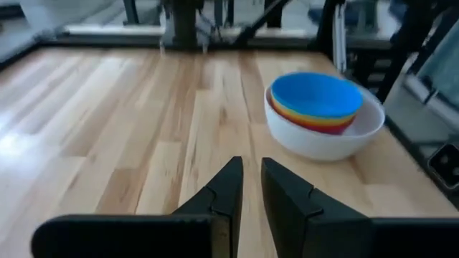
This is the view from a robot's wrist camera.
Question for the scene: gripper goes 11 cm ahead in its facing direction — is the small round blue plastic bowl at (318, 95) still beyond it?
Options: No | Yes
Yes
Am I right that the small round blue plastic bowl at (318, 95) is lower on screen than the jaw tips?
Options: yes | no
no
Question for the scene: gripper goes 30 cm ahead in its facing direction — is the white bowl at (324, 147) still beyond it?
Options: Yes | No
No
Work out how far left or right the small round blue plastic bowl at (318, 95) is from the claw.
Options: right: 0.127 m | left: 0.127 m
right: 0.127 m
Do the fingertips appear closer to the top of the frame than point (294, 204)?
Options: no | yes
yes
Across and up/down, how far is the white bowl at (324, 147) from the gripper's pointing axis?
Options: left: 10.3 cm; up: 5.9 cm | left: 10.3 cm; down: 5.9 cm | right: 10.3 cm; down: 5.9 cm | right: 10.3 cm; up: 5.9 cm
right: 10.3 cm; down: 5.9 cm
